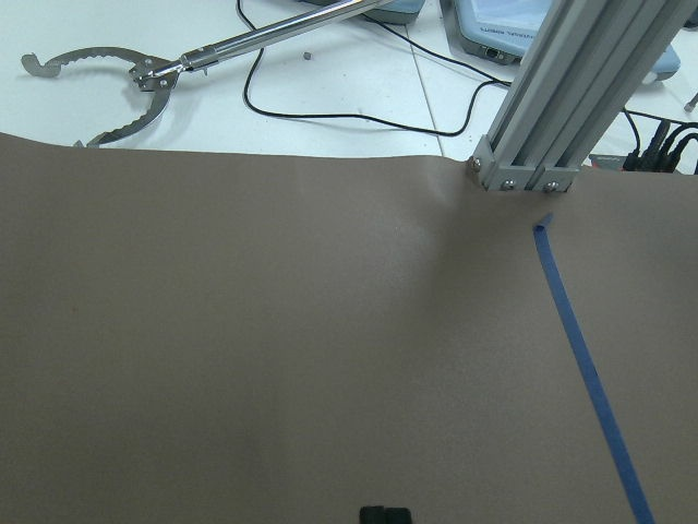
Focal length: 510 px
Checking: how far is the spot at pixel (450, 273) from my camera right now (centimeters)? 31.2
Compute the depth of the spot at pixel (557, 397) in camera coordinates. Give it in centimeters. 27.7
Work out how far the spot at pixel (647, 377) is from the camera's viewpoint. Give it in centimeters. 29.4
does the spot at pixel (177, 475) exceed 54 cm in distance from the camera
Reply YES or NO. NO
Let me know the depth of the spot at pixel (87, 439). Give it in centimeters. 22.7
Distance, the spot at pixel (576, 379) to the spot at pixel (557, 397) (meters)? 0.018
